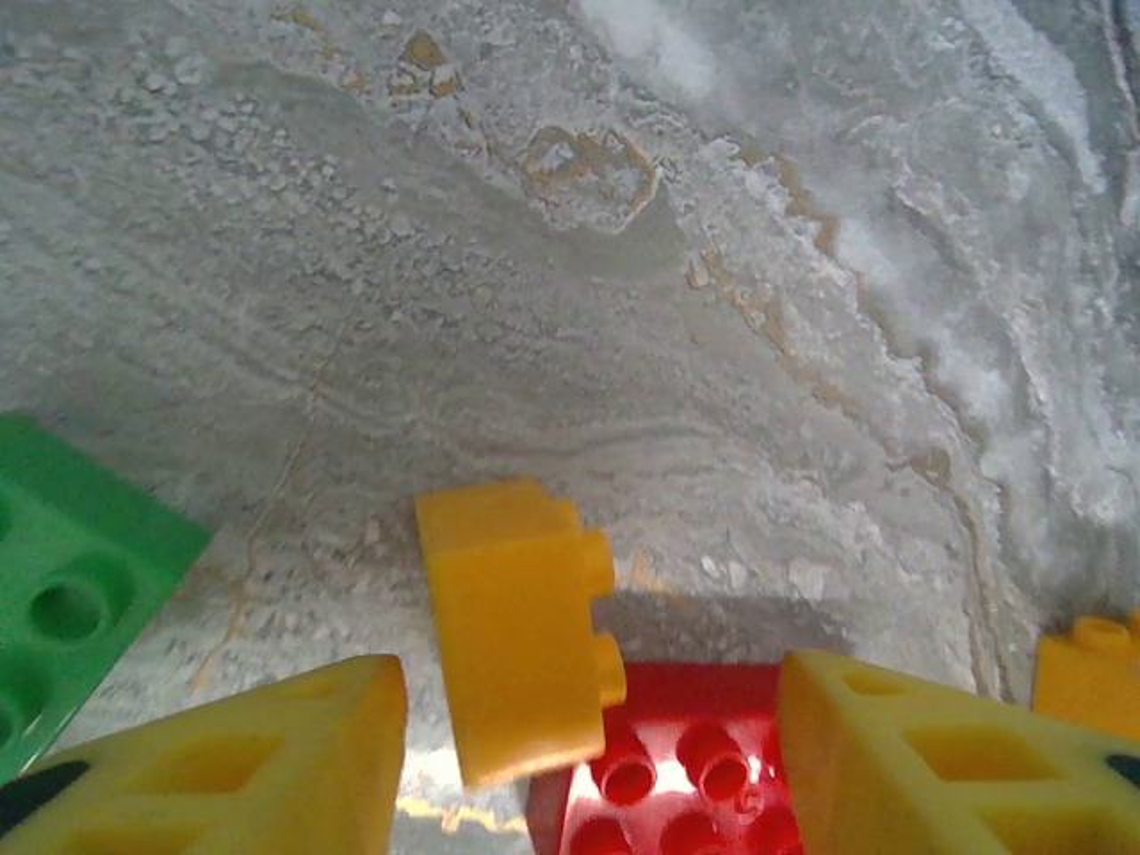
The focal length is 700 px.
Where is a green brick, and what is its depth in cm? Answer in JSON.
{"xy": [72, 570], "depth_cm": 8.3}
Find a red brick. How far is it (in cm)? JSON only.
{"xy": [695, 757], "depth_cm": 11.1}
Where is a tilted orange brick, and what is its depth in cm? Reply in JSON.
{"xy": [519, 624], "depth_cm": 8.7}
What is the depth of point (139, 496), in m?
0.097
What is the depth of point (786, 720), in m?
0.089
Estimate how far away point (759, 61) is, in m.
0.116
